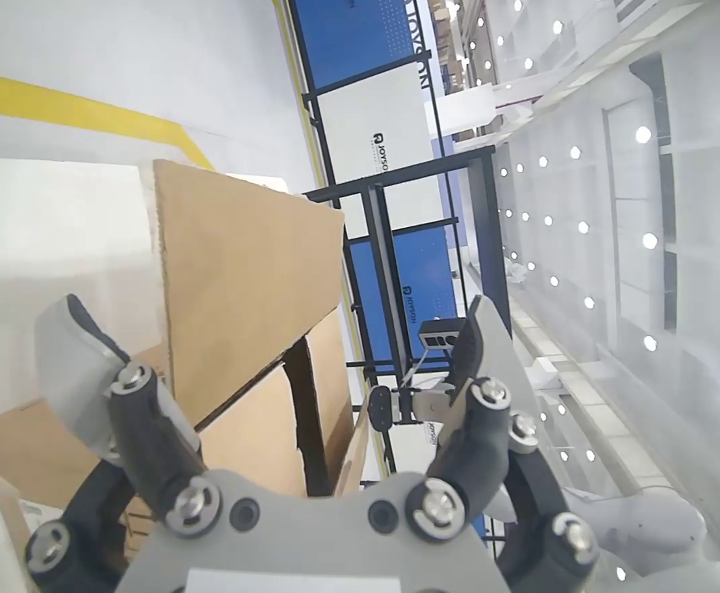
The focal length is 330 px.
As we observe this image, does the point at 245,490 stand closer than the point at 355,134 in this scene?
Yes

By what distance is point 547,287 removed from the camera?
5.45 meters

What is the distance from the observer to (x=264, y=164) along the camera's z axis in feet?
6.26

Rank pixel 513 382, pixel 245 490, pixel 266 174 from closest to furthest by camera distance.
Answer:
pixel 245 490, pixel 513 382, pixel 266 174

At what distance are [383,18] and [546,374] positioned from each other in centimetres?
504.9

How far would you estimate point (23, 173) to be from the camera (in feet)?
0.66

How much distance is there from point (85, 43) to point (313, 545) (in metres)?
1.43

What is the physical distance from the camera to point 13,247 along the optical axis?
0.634 ft

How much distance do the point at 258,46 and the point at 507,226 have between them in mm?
4860

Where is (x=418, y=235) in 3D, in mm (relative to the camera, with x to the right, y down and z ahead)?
(529, -559, 3049)

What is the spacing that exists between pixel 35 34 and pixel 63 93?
16.9cm

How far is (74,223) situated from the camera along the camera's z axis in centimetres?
24.0

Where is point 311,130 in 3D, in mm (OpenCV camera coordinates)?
(-434, -1503, 2840)

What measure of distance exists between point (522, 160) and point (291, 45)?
4198mm

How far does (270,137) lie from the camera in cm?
205.1

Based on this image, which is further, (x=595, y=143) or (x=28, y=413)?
(x=595, y=143)

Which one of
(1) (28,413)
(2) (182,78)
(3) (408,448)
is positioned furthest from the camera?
(3) (408,448)

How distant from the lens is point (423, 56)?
2.61 m

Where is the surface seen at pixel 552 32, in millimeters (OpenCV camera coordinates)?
(2365, -3205, 3934)

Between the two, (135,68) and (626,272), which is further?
(626,272)

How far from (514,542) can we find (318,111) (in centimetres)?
332.5

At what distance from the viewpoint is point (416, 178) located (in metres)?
0.97

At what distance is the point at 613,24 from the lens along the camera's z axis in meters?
3.32
